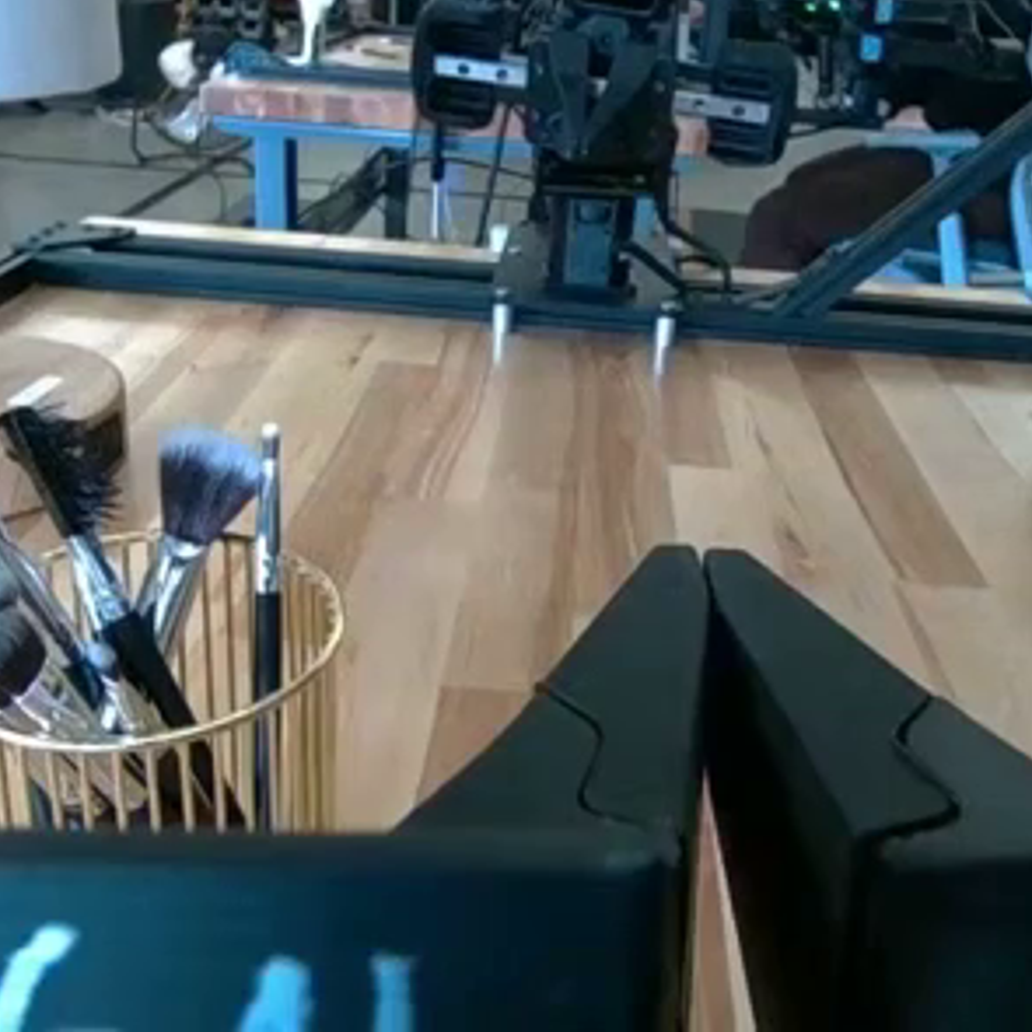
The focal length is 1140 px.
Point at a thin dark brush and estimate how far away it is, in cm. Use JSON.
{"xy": [211, 470], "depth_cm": 24.9}
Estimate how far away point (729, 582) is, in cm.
9.7
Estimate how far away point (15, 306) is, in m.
0.707
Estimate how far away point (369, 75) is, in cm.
187.6
